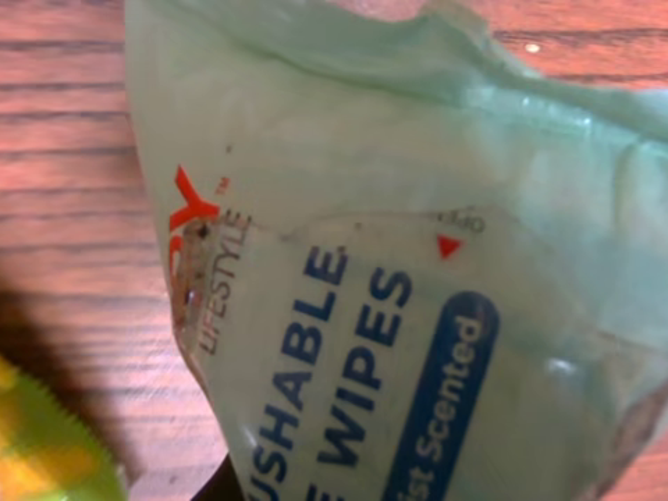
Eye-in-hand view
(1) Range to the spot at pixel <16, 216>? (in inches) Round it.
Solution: 4 in
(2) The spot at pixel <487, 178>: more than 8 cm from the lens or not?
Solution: yes
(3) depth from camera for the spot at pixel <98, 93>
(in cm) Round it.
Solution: 10 cm
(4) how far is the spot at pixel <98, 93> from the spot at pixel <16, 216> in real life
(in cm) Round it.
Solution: 4 cm
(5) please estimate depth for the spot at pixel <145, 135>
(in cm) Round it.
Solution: 10 cm
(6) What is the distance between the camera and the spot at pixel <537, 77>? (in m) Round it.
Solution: 0.11 m
